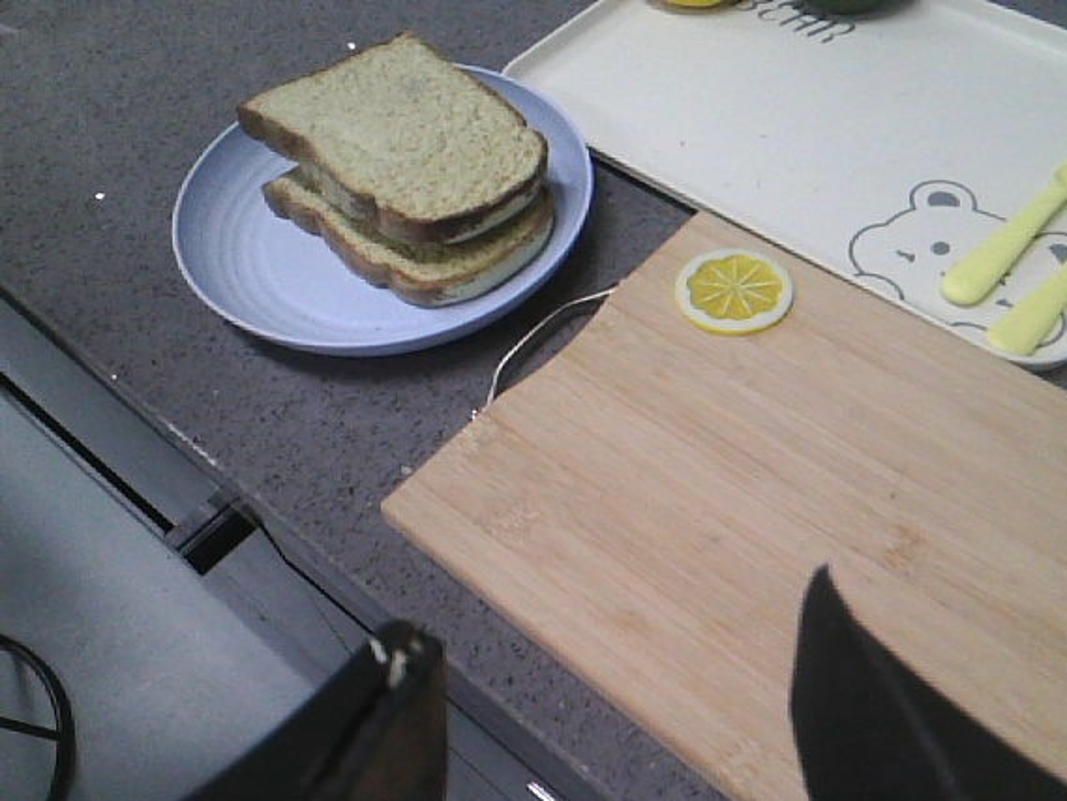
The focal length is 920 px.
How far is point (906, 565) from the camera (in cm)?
37.4
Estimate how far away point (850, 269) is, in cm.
48.8
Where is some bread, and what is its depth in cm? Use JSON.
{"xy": [402, 139], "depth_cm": 47.8}
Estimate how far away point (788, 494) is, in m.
0.40
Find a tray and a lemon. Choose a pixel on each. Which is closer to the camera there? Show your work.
Tray: pixel (869, 145), depth ≈ 54.4 cm
Lemon: pixel (736, 291), depth ≈ 45.9 cm
Comparison: 45.9 < 54.4
Closer: lemon
